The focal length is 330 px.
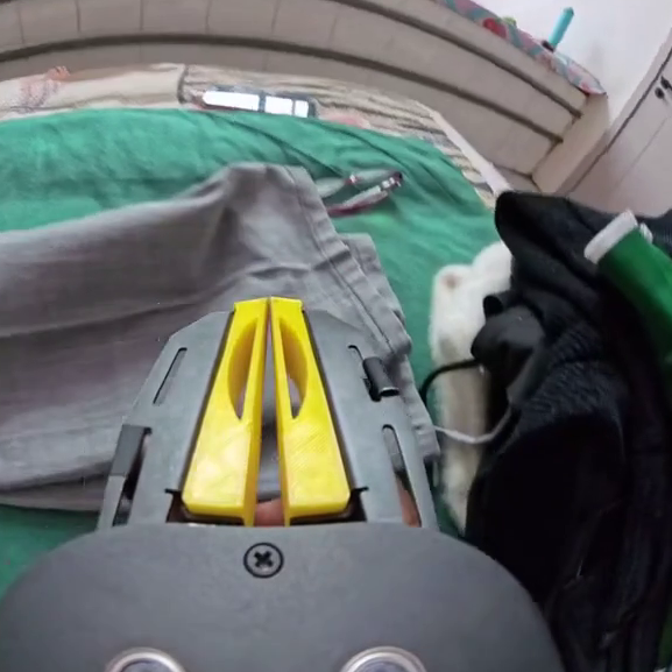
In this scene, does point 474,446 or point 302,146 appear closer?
point 474,446

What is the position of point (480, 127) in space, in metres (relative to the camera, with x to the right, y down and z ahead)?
(0.840, -1.103, 1.505)

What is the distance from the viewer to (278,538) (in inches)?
1.94

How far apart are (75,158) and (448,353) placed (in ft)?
1.561

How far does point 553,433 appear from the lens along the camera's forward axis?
144mm

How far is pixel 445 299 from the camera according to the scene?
1.094ft

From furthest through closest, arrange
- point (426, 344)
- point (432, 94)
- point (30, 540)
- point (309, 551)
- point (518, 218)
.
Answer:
point (432, 94)
point (426, 344)
point (518, 218)
point (30, 540)
point (309, 551)

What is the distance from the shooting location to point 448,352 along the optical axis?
283 mm

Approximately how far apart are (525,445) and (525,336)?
81 millimetres

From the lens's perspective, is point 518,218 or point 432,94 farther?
point 432,94

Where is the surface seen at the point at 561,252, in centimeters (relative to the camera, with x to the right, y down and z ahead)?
(17.0, -5.7, 21.0)

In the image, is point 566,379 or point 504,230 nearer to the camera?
point 566,379

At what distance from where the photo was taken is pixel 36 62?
60.7cm

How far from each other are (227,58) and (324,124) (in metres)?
0.969

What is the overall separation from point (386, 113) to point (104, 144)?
1.822ft

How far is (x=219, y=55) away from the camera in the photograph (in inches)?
36.32

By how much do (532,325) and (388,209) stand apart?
27.9 cm

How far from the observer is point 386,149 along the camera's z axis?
469mm

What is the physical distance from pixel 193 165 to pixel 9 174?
0.826 ft

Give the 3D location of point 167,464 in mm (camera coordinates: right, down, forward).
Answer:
(-35, 29, 62)

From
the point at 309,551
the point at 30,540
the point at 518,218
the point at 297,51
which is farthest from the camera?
the point at 297,51

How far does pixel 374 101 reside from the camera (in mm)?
619

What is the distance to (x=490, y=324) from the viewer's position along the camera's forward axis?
0.239m
